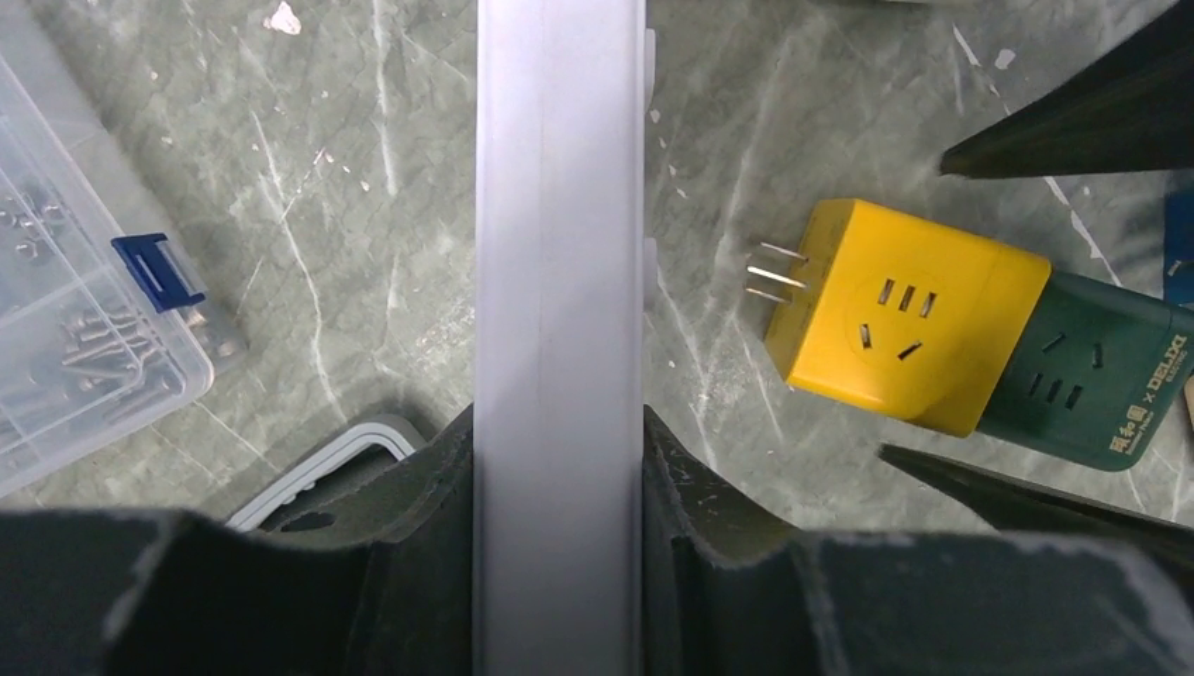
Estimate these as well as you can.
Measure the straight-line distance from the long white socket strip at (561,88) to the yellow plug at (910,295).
13 centimetres
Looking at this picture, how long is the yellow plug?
9 centimetres
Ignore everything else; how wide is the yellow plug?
6 centimetres
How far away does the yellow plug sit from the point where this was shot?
18 centimetres
